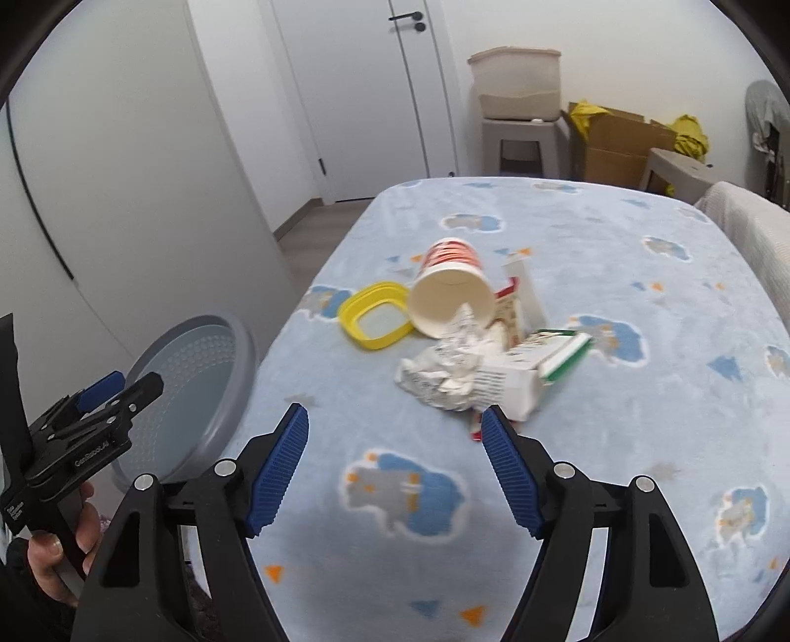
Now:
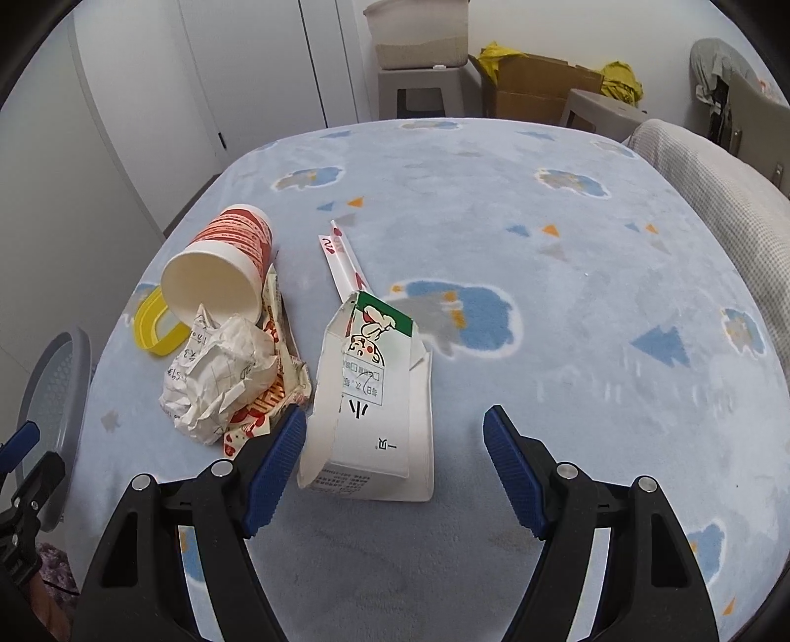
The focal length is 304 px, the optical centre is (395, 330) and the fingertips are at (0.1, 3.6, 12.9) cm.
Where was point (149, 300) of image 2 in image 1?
[349, 302]
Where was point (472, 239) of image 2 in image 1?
[613, 290]
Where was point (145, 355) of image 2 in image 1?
[349, 347]
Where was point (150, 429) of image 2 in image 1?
[365, 411]
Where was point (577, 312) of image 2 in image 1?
[677, 343]
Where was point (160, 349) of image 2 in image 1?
[374, 343]
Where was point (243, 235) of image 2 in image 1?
[478, 264]
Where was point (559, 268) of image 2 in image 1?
[665, 314]
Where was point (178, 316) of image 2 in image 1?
[411, 318]
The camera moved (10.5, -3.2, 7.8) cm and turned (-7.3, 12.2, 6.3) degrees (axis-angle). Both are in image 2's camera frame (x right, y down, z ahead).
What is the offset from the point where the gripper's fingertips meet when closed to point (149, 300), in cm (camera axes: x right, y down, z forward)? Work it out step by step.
In image 1: (349, 302)
Lens distortion: too large to triangulate
Depth ≈ 20.2 cm
Right of the camera ≈ -21.7 cm
Down from the camera ≈ -2.6 cm
From the fingertips = (right, down, depth) - fingertips = (-21.7, -2.6, 20.2) - (0.1, 3.6, 12.9) = (-21.8, -6.2, 7.3) cm
Between the fingers? no
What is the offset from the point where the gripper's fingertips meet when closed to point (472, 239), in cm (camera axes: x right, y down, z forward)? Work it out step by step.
In image 1: (613, 290)
Lens distortion: too large to triangulate
Depth ≈ 21.3 cm
Right of the camera ≈ 5.7 cm
Down from the camera ≈ -6.7 cm
From the fingertips = (right, down, depth) - fingertips = (5.7, -6.7, 21.3) - (0.1, 3.6, 12.9) = (5.6, -10.3, 8.4) cm
Between the fingers? no
